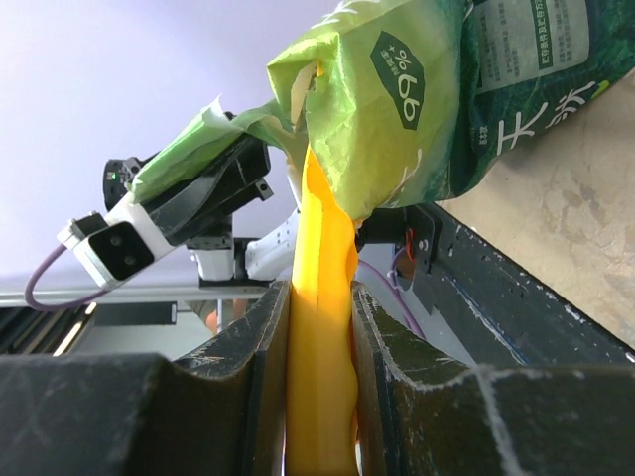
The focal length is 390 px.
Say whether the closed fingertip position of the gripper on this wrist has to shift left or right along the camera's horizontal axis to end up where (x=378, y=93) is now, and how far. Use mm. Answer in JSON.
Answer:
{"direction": "right", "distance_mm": 23}

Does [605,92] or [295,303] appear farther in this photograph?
[605,92]

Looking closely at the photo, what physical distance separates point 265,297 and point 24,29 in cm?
78.3

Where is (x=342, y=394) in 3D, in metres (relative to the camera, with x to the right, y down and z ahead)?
(0.005, 0.041, 0.107)

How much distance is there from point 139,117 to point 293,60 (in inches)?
25.69

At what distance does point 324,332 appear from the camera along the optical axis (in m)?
0.117

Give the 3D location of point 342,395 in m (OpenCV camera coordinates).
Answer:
(0.005, 0.042, 0.107)

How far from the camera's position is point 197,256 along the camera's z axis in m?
0.562

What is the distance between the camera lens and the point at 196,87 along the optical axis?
2.305ft

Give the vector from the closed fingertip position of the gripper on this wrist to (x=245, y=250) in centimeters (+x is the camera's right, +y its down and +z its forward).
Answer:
(-13.4, -0.7, 51.6)

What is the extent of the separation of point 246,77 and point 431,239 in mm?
471

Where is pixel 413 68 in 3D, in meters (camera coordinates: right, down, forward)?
(0.038, -0.076, 0.168)

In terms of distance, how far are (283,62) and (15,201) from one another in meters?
0.803

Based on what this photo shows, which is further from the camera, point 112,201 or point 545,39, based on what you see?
point 112,201

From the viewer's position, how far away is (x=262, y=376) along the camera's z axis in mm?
73

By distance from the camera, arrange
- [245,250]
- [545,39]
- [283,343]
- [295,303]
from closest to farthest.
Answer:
[283,343], [295,303], [545,39], [245,250]

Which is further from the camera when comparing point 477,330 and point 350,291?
point 477,330

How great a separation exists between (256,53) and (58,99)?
356 millimetres

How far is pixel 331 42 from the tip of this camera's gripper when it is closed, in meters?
0.097

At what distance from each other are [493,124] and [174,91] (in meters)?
0.636

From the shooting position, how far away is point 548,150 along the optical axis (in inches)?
10.89

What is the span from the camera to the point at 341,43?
150 mm

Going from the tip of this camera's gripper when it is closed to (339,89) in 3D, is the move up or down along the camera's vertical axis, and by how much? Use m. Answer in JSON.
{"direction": "up", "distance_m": 0.079}

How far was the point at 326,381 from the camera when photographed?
0.356 ft

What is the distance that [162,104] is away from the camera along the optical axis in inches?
27.71

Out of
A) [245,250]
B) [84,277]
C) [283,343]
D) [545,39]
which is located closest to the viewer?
[283,343]

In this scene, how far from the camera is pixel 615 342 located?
22.5cm
